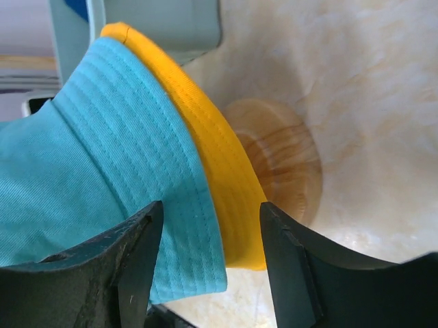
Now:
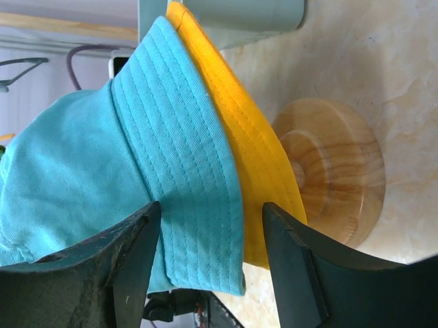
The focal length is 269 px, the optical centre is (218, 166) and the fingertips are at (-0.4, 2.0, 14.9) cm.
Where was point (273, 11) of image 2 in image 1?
[194, 33]
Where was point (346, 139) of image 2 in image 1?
[279, 126]
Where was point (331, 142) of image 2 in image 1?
[266, 132]
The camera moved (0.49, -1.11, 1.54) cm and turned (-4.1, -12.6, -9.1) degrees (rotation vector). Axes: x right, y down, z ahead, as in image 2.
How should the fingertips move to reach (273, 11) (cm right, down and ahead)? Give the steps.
In image 1: (194, 33)
Lens distortion: small
With the camera's turn undone = (194, 33) rotated by (4.1, 12.6, 9.1) degrees = (278, 9)
Disparity in x = 278 − 273 = 5 px, too small to triangulate
Depth by eye ≈ 25.4 cm
Right of the camera ≈ 5.2 cm
Down from the camera ≈ -14.8 cm
From the fingertips = (right, down, depth) − fingertips = (5.2, -14.8, 25.4) − (-0.4, 2.0, 14.9) = (5.6, -16.8, 10.5) cm
If I closed now, would that point be between the fingertips? no
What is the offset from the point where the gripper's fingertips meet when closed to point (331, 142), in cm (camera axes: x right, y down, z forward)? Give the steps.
In image 1: (266, 132)
Lens distortion: too large to triangulate
Depth by eye ≈ 22.6 cm
Right of the camera = (x − centre x) × depth ÷ focal length = (331 − 218) × 22.6 ÷ 269 = 9.5 cm
Down from the camera = (y − centre y) × depth ÷ focal length = (142 − 166) × 22.6 ÷ 269 = -2.0 cm
From the fingertips = (right, down, depth) − fingertips = (9.5, -2.0, 22.6) − (-0.4, 2.0, 14.9) = (9.9, -4.0, 7.7) cm
If I closed now, would that point be between the fingertips? no
